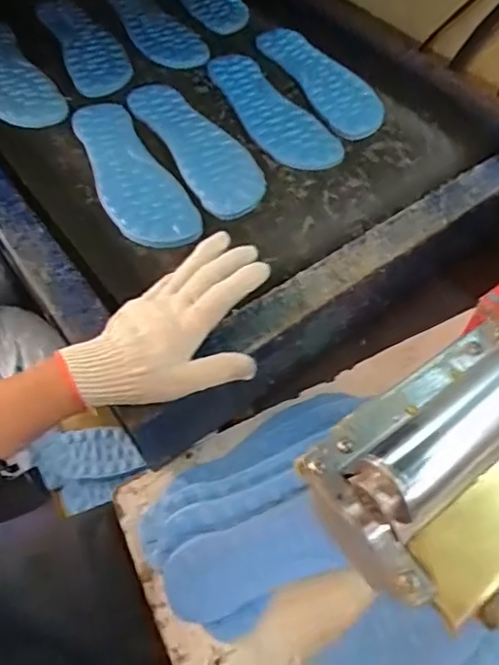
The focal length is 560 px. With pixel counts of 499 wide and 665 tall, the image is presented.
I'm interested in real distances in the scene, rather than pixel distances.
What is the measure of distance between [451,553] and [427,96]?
0.640m

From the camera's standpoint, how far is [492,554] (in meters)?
0.302

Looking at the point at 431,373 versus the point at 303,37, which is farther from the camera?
the point at 303,37

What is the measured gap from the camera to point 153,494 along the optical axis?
1.768 feet

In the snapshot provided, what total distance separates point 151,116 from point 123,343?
347 mm

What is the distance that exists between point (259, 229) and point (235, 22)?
44.4cm

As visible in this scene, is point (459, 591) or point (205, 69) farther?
point (205, 69)

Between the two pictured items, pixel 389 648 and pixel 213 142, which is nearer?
pixel 389 648

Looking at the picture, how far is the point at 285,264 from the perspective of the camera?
0.571 meters

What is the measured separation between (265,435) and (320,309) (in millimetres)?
129

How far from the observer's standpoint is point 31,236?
563 mm

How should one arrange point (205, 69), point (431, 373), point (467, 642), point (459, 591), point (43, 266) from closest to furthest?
1. point (459, 591)
2. point (431, 373)
3. point (467, 642)
4. point (43, 266)
5. point (205, 69)

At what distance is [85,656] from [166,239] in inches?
14.20

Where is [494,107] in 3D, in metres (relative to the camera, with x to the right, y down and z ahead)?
(0.320, -0.294, 0.706)

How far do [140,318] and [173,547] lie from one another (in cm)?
19.1

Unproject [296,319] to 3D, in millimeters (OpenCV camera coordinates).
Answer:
(43, -12, 508)

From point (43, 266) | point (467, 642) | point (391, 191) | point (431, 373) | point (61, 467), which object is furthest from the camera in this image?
point (61, 467)

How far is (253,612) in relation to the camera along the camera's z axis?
471 mm

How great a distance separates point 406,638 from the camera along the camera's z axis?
43.7 centimetres

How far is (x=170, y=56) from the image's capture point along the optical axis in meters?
0.733

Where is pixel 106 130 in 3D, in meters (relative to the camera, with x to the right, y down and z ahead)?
(-0.164, -0.232, 0.649)

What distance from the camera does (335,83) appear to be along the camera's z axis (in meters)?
0.703

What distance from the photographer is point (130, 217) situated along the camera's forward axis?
0.581 metres
